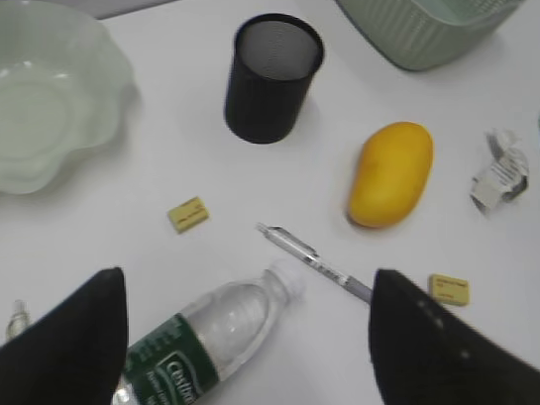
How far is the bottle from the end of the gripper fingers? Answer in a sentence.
I estimate 0.241 meters.

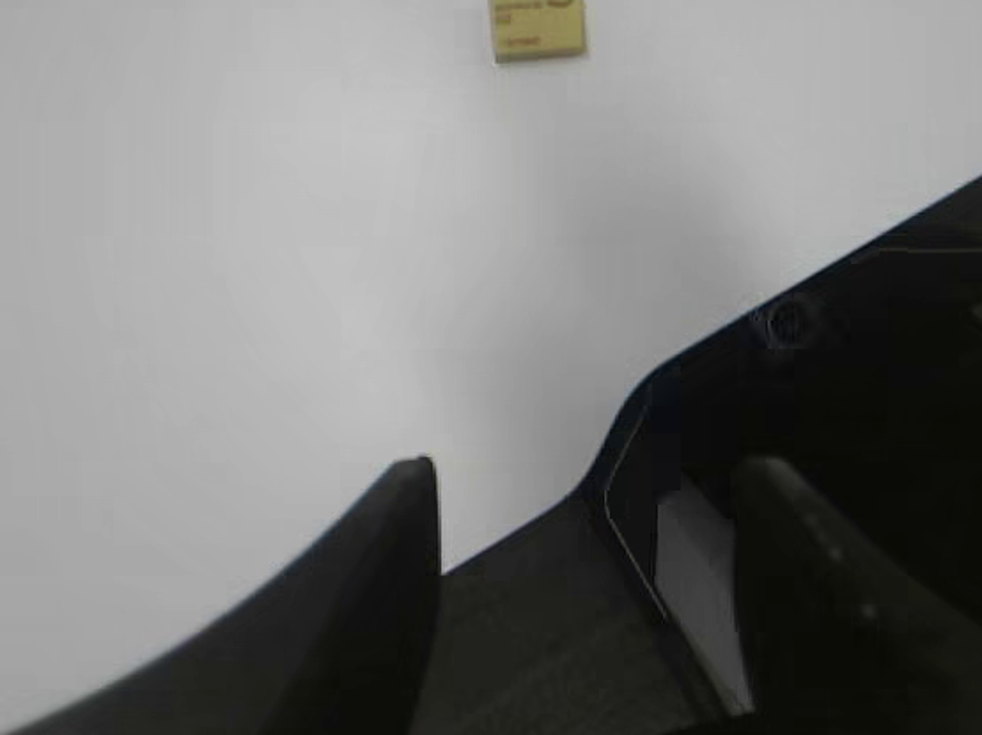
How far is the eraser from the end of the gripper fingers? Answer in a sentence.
I estimate 0.217 meters.

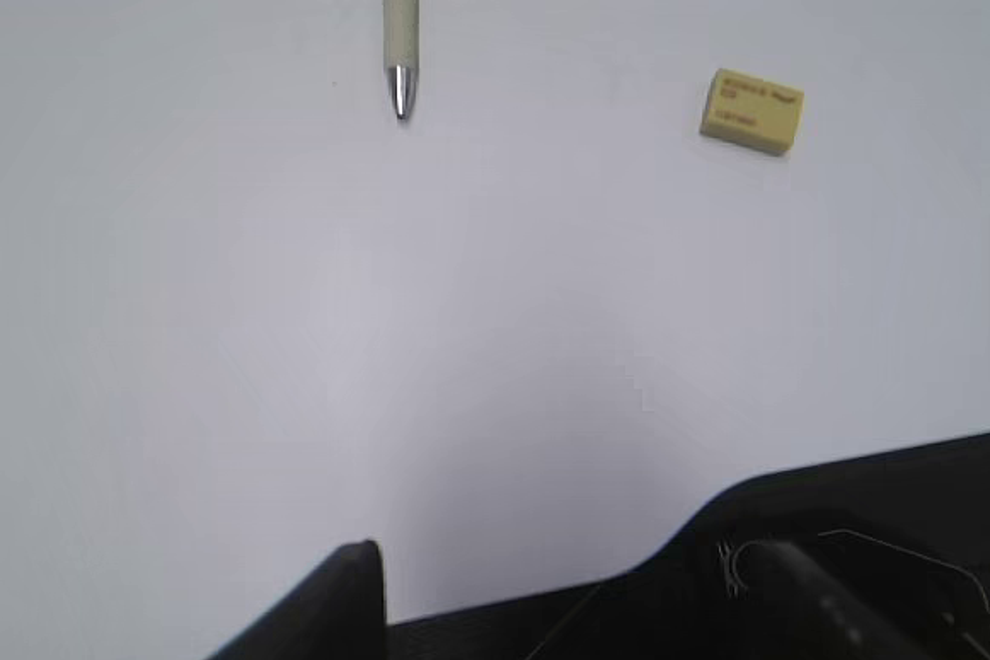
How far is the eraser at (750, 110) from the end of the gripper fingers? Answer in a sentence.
I estimate 0.229 meters.

